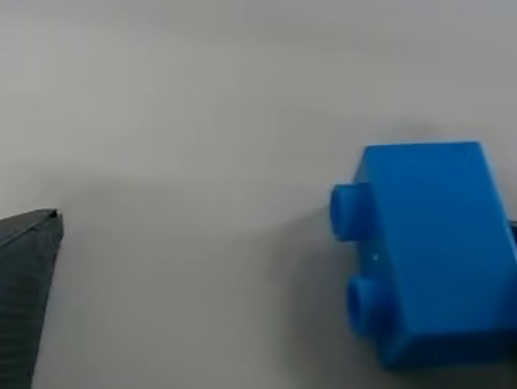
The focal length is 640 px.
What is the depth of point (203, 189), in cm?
11.5
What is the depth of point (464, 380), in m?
0.10
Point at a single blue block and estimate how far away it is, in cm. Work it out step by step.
Pixel: (434, 255)
Endpoints: (411, 144), (453, 363)
Span in the image = √((453 - 411)² + (363 - 144)²) = 223 px
True span ≈ 3.3 cm
Distance from the camera = focal length · true span / span in the image = 640 · 3.3 / 223 = 9.5 cm
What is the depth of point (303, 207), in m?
0.11
